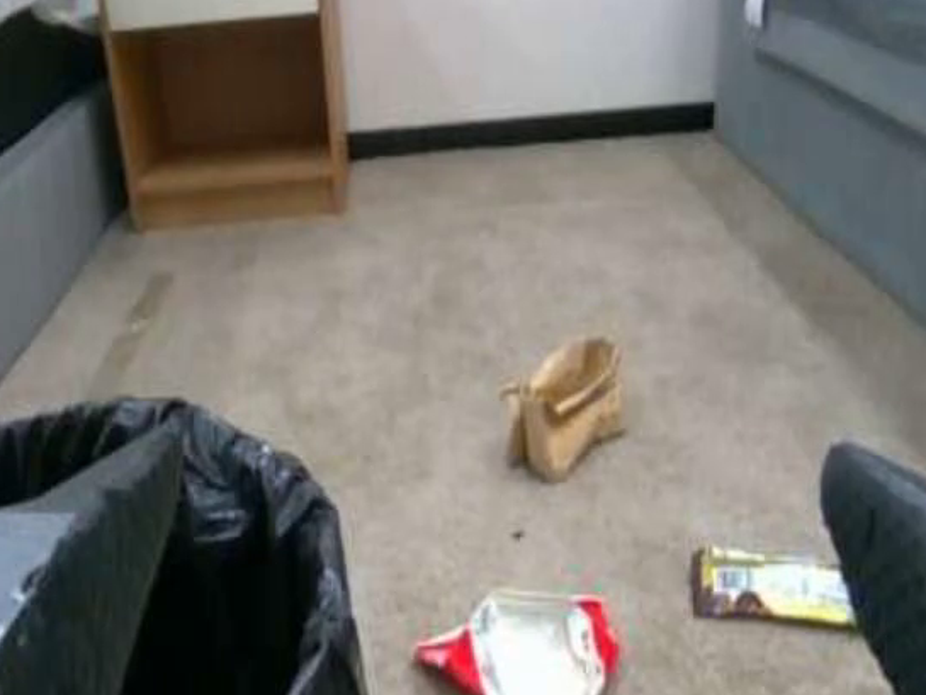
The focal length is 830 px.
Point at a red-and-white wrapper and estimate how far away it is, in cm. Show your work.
Location: (532, 658)
Edges: (414, 655), (616, 670)
Span in the image = √((616 - 414)² + (670 - 655)²) = 203 px
Real span ≈ 15.8 cm
Depth = focal length · real span / span in the image = 830 · 15.8 / 203 = 64.6 cm
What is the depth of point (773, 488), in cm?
84.0
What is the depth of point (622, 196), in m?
1.55
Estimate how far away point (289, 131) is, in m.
1.77
